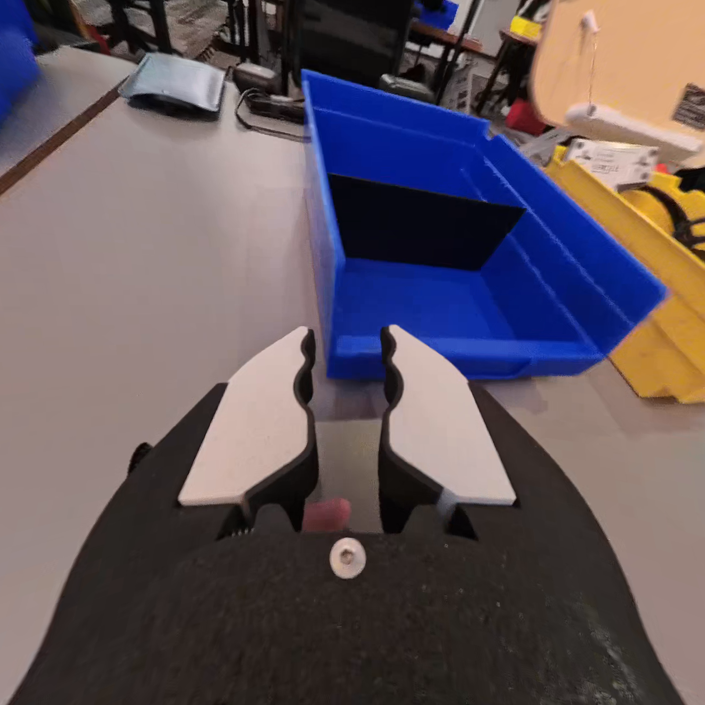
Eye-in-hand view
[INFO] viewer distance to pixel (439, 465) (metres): 0.068
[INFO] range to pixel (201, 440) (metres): 0.074
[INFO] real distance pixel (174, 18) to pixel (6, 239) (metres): 4.396
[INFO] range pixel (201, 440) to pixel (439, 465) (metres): 0.058
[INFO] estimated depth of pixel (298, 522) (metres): 0.155
